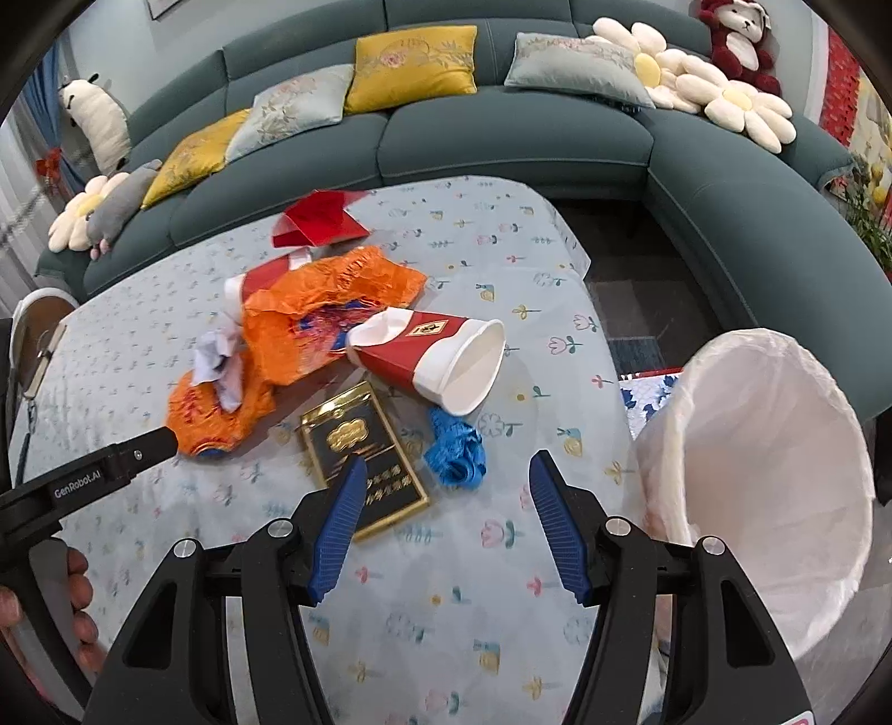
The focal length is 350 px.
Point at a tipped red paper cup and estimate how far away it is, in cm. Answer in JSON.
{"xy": [430, 357], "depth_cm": 17.6}
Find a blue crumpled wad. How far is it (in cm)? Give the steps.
Pixel: (455, 446)
Endpoints: (430, 445), (485, 452)
Size in pixels = √((485 − 430)² + (452 − 445)²) = 55 px
Physical size ≈ 3.2 cm
Distance from the camera = focal length × physical size / size in pixels = 350 × 3.2 / 55 = 20.4 cm
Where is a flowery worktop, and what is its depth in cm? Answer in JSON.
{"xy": [457, 603], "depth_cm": 15.7}
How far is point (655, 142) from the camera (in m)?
0.61
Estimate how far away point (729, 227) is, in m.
0.43
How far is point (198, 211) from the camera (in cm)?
72.1
